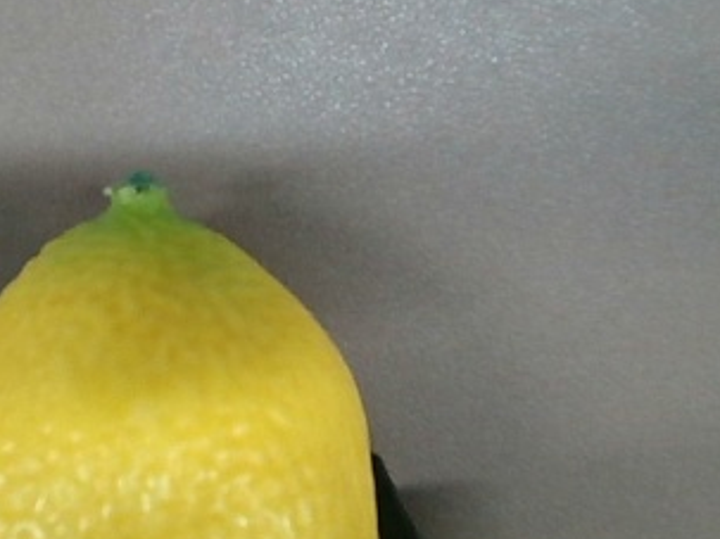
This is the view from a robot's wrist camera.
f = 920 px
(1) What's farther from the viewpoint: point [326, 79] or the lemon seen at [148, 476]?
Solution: point [326, 79]
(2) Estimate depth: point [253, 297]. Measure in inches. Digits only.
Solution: 4.7
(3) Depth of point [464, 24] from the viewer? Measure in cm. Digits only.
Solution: 14.8
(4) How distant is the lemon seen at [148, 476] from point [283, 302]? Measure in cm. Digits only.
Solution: 3.2
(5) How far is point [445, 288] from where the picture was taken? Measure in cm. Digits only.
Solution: 15.5
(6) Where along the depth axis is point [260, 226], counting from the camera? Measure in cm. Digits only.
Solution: 14.9
